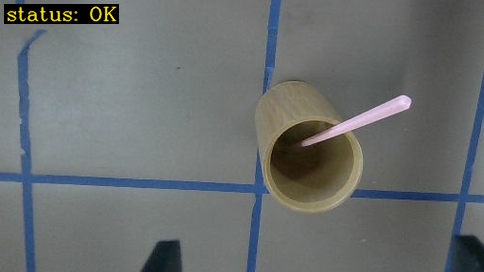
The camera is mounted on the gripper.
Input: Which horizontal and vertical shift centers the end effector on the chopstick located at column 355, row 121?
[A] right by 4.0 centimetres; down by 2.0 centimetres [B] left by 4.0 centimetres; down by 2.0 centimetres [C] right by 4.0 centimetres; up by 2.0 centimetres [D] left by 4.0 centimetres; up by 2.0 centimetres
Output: C
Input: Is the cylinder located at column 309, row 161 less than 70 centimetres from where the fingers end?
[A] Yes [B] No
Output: A
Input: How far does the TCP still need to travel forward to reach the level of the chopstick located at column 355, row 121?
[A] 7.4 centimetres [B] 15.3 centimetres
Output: B
